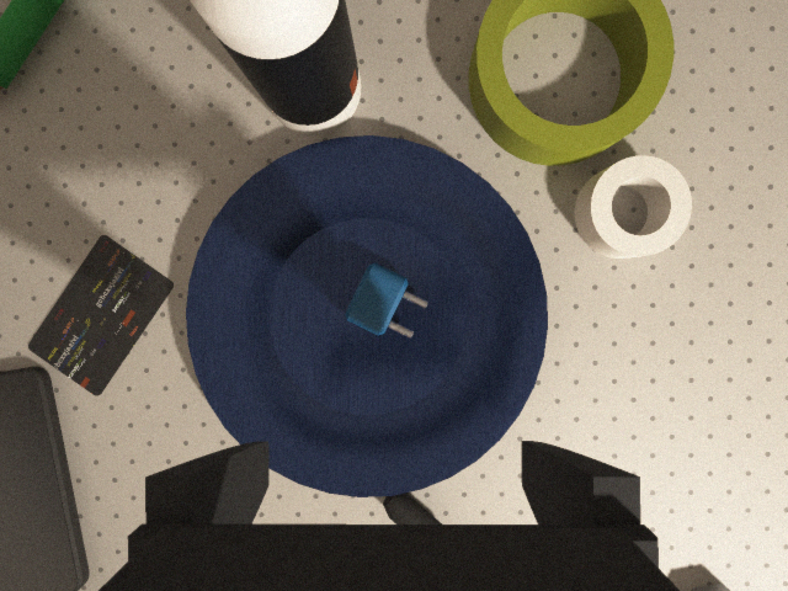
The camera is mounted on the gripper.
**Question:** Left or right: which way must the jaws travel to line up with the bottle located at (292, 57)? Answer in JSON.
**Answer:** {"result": "left"}

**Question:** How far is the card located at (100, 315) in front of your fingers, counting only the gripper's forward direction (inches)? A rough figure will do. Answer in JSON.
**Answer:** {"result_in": 3}

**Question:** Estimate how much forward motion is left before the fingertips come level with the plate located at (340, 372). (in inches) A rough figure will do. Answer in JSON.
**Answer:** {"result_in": 3}

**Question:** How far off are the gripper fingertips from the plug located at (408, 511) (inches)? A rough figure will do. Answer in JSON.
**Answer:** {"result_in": 3}

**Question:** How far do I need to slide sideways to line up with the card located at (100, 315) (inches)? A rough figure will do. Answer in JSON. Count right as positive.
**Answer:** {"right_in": -7}

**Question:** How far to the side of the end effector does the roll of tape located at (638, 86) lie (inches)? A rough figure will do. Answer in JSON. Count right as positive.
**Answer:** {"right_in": 5}

